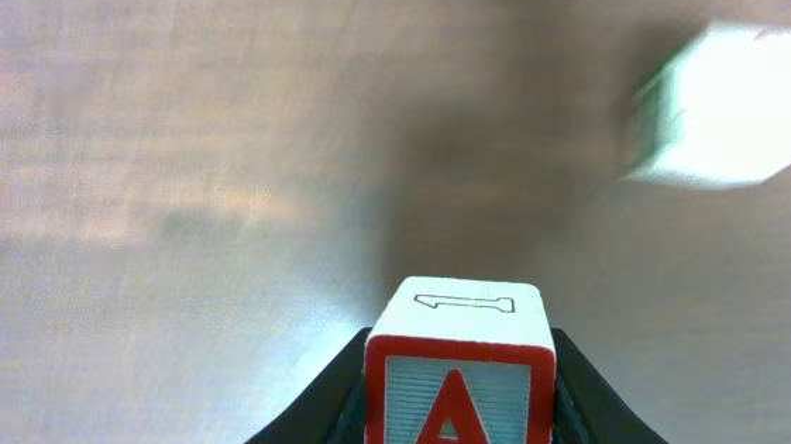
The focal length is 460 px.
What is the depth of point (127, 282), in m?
0.148
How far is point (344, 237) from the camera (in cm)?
14.7
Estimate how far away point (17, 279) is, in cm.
14.9
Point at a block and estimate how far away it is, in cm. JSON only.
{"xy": [458, 357], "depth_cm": 7.1}
